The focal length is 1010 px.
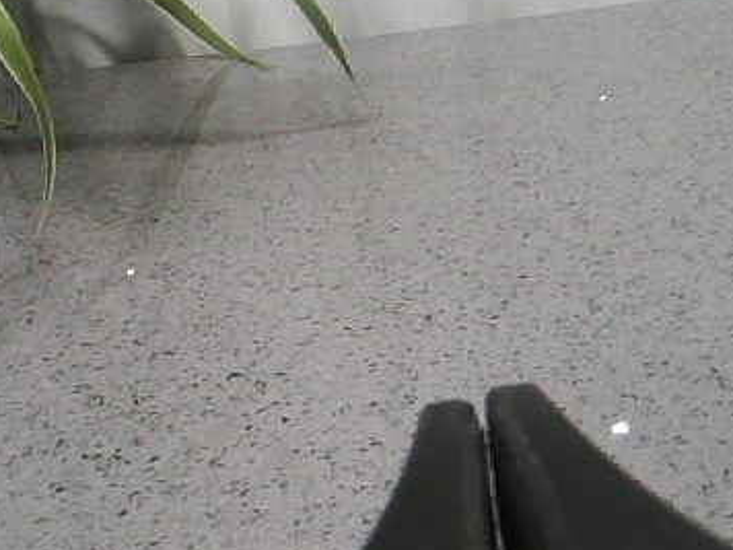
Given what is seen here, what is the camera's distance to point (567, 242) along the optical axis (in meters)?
0.331

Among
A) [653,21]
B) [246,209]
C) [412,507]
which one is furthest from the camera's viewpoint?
[653,21]

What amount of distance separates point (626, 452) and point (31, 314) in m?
0.211

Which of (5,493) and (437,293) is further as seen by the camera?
(437,293)

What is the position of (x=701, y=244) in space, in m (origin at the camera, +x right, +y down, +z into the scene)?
(0.107, -0.010, 0.325)

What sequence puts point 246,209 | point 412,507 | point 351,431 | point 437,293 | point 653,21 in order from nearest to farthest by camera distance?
point 412,507, point 351,431, point 437,293, point 246,209, point 653,21

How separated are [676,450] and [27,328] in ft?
0.705

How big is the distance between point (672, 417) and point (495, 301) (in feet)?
0.225

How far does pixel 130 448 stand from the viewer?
279 mm

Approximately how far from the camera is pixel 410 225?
1.181 ft

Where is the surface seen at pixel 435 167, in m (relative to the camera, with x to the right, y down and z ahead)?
(0.027, -0.042, 0.397)

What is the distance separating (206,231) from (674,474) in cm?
20.9

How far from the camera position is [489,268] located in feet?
1.054

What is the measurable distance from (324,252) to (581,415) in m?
0.128

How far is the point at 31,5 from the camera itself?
610 mm

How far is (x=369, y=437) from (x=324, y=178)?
16.9cm

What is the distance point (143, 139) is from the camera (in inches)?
19.46

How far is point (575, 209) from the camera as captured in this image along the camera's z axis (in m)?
0.350

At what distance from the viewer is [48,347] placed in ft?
1.090

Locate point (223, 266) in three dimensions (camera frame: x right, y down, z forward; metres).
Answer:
(-0.050, -0.003, 0.357)

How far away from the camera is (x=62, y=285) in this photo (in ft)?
1.212

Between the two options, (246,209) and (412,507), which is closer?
(412,507)

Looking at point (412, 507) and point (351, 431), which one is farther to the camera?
point (351, 431)
